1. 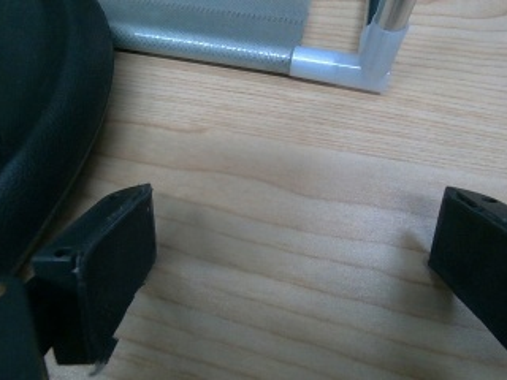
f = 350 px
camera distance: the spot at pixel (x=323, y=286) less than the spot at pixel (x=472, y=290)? Nope.
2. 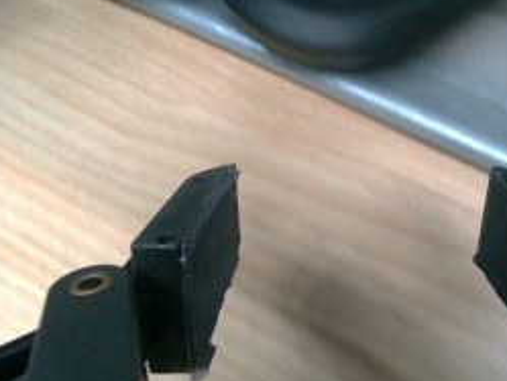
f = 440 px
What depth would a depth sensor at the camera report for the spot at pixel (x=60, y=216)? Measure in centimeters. 15.2 centimetres.
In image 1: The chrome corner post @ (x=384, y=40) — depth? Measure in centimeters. 11.1 centimetres.
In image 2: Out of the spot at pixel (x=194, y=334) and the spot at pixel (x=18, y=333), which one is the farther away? The spot at pixel (x=18, y=333).
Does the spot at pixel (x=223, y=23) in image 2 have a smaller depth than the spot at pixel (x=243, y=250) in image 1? Nope.
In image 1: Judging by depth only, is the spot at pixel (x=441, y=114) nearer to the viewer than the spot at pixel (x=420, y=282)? Nope.
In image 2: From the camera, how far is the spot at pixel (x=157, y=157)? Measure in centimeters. 16.1 centimetres.
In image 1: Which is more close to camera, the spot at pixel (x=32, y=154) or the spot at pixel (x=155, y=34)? The spot at pixel (x=32, y=154).
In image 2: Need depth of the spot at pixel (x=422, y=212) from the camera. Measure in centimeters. 14.1 centimetres.
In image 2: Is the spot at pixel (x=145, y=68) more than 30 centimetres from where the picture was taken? Nope.
